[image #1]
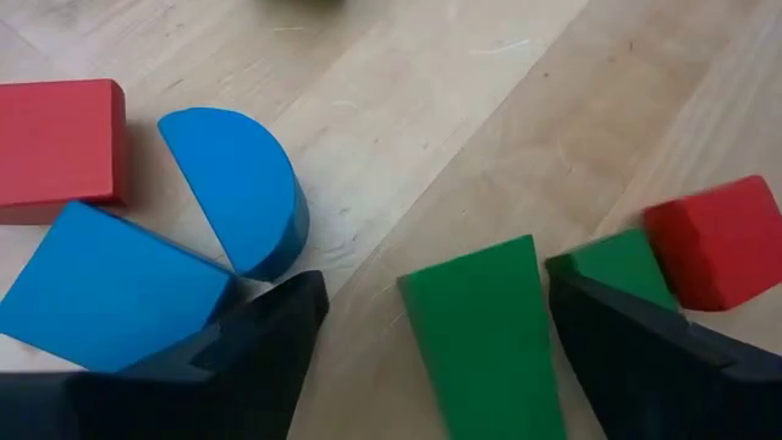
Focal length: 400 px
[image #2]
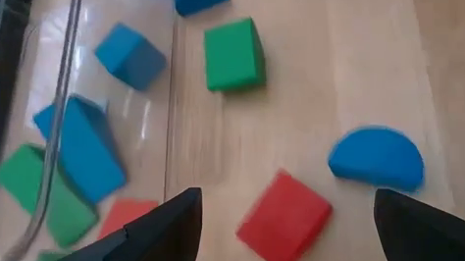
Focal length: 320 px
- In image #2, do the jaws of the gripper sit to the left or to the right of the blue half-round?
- Left
